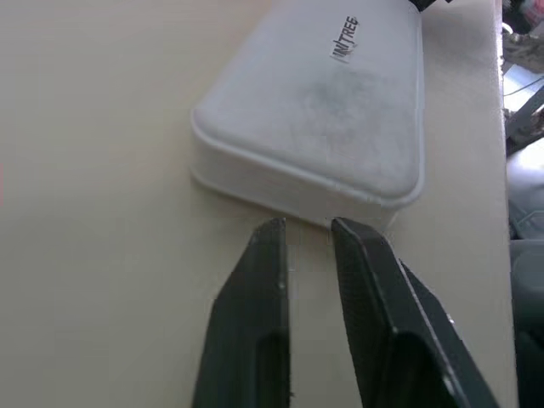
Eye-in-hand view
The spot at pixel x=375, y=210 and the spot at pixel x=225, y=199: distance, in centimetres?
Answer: 5.8 cm
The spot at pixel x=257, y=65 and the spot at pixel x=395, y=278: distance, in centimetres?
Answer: 10.5 cm
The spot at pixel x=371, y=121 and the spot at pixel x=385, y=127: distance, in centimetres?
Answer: 0.6 cm
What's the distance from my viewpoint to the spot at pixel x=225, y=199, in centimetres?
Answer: 13.5 cm
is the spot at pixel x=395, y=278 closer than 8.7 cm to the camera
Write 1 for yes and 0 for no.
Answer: 1
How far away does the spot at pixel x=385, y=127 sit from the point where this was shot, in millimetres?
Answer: 130 mm
